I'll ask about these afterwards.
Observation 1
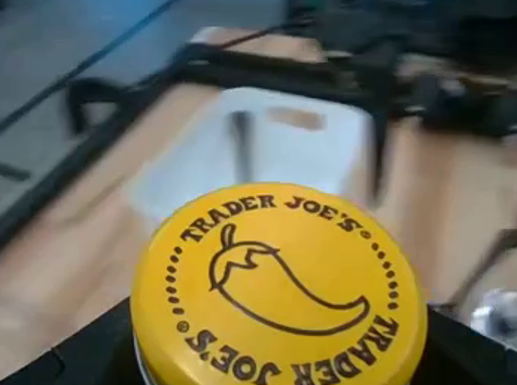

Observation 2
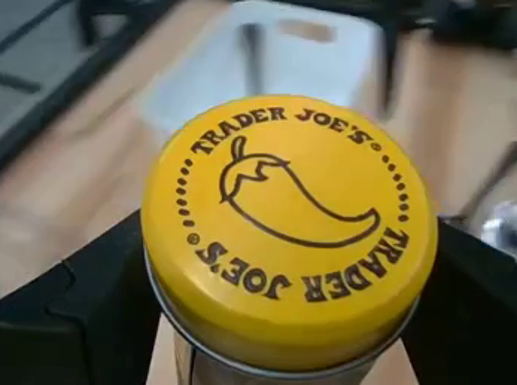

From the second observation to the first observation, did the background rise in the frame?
no
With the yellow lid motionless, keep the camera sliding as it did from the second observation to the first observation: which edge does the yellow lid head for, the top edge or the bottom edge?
the bottom edge
